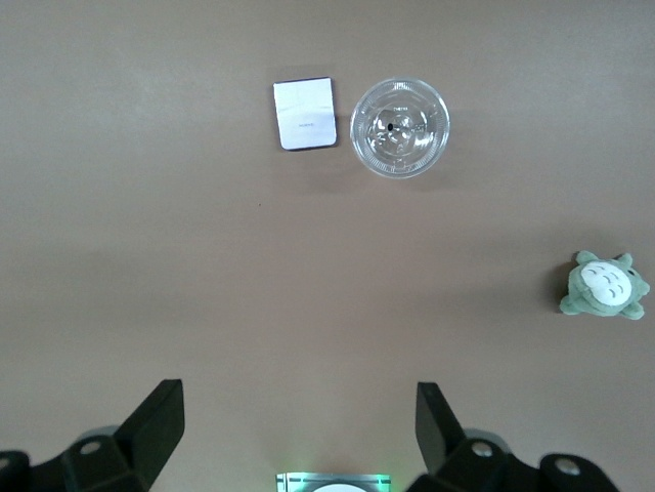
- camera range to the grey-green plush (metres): 0.507
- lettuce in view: nope
